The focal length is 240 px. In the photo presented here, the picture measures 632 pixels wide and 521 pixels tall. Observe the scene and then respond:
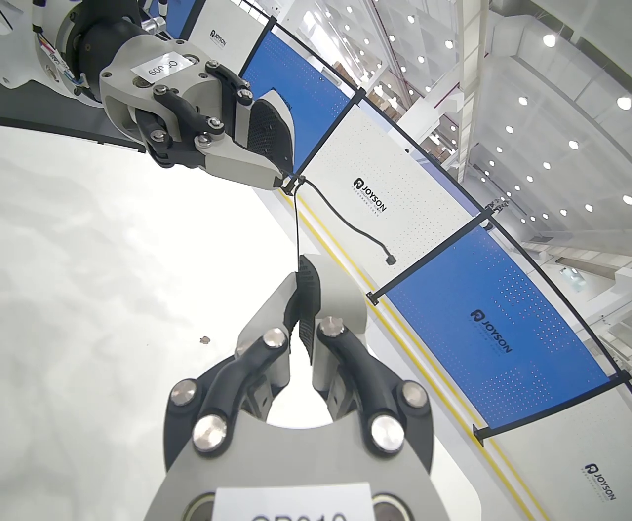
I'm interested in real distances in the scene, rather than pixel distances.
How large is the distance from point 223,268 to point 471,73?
19.024 ft

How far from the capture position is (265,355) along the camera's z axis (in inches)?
3.11

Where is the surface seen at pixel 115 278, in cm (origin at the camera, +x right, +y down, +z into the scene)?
(-23.3, 2.7, 28.7)

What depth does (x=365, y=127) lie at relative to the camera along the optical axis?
1780 mm

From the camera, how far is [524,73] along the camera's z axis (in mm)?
3787

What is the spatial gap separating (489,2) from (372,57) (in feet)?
8.02

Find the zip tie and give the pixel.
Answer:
(297,221)

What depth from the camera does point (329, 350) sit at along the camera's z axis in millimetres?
78

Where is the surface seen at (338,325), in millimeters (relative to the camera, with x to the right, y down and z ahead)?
(9, 23, 81)

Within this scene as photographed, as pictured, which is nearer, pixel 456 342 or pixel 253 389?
pixel 253 389

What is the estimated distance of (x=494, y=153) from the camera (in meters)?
5.86

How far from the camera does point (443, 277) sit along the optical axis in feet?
5.68

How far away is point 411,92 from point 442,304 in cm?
572.4

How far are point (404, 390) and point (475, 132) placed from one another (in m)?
7.66

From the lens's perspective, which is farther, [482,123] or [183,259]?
[482,123]

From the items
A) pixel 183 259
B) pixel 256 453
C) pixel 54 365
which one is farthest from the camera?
pixel 183 259

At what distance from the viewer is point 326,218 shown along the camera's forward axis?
2086 millimetres

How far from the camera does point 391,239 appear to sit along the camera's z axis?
6.101 ft
